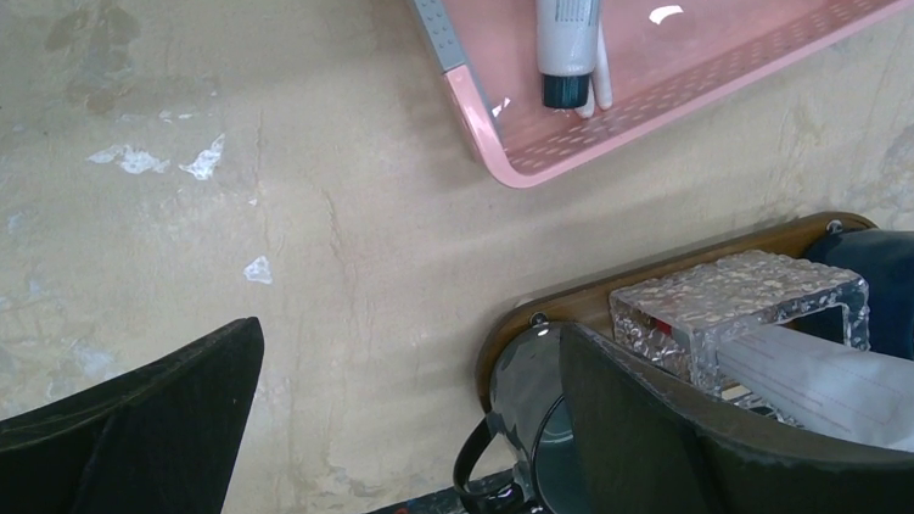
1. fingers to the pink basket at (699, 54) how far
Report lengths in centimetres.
30.7 cm.
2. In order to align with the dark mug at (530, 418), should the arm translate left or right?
Right.
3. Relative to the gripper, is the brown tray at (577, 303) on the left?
Nope.
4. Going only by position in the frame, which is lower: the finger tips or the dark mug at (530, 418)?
The dark mug at (530, 418).
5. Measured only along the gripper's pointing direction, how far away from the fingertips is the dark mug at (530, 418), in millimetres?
24 mm.
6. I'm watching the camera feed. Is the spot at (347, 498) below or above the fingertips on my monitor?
Below.
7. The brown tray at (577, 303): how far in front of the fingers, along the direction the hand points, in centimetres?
11.3 cm.
